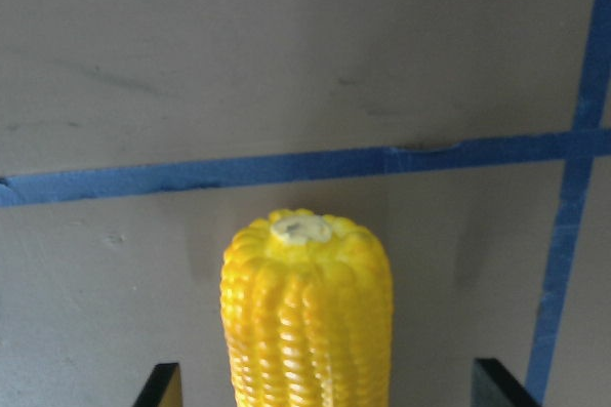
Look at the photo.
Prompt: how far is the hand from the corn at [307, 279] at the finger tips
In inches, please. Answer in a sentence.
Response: The Euclidean distance from the gripper fingertips to the corn at [307, 279] is 2.0 in.

